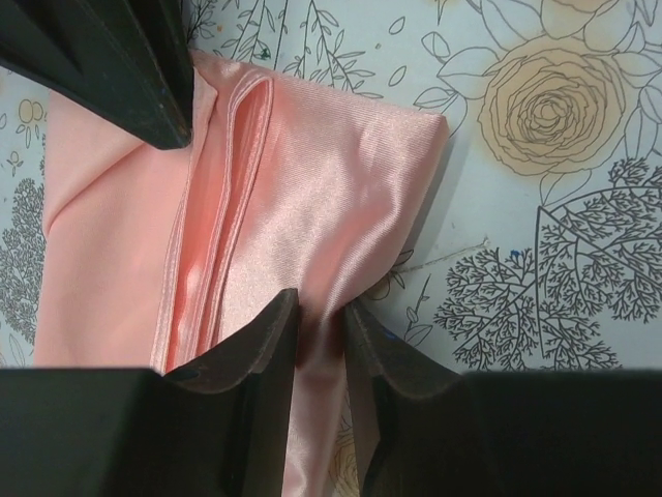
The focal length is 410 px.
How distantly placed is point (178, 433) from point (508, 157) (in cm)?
12.3

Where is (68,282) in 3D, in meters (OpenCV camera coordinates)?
(-0.113, 0.013, 0.179)

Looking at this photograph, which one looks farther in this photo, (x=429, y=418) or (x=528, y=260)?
(x=528, y=260)

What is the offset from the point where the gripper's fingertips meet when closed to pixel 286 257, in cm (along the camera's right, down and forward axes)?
(-1.2, -1.6, 0.2)

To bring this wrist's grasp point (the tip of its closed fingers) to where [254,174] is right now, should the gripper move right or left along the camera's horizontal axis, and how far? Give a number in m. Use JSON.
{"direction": "left", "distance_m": 0.024}

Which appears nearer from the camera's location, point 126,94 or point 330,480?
point 126,94

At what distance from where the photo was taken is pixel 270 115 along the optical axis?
0.479 ft

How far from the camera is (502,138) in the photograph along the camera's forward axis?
0.126m

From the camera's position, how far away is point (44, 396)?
32 millimetres

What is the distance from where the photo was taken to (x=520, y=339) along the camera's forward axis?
135 mm

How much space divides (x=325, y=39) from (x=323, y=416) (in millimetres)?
137

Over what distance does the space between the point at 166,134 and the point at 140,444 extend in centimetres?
12.6

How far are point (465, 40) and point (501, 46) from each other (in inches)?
0.42

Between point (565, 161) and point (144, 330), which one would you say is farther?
point (144, 330)

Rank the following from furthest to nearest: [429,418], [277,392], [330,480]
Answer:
[330,480], [277,392], [429,418]

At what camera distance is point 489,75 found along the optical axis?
0.409ft

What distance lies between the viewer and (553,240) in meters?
0.126

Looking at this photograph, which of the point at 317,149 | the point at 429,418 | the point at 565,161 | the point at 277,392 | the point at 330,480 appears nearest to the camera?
the point at 429,418

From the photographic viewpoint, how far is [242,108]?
14.8 centimetres

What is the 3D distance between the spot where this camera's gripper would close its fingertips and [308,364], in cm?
2.4

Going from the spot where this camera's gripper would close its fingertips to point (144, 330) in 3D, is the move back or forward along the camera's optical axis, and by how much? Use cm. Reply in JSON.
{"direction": "forward", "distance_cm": 3.0}

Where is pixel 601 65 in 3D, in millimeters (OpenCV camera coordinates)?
(80, -53, 115)

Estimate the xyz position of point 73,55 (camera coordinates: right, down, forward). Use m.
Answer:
(-0.077, -0.061, 0.124)

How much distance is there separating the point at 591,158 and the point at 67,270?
0.204 m

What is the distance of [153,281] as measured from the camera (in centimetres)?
17.3

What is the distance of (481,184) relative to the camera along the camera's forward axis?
0.131m

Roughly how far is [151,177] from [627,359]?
0.182 metres
